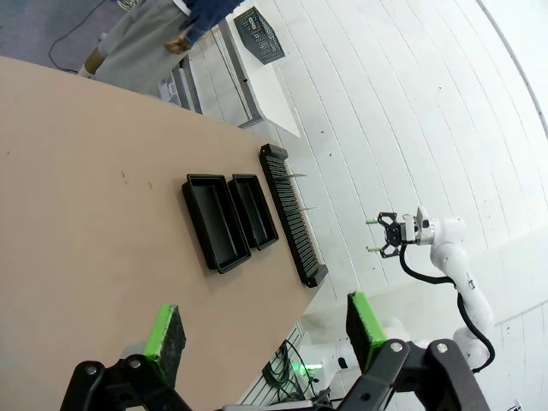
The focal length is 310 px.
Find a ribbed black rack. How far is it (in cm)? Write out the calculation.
Pixel: (272, 156)
Edge pixels: (268, 144), (317, 284)
Size in pixels = sqrt((317 - 268)^2 + (284 - 144)^2) = 148 px
Actual size ≈ 47.6 cm
Depth = focal length * actual size / size in pixels = 310 * 47.6 / 148 = 99.7 cm
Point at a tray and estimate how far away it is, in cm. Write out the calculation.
Pixel: (214, 216)
Edge pixels: (199, 174), (232, 268)
Size in pixels = sqrt((232 - 199)^2 + (268 - 174)^2) = 100 px
Actual size ≈ 19.0 cm
Depth = focal length * actual size / size in pixels = 310 * 19.0 / 100 = 58.9 cm
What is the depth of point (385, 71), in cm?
195.0
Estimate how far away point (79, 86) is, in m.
0.384
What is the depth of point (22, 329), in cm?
21.8
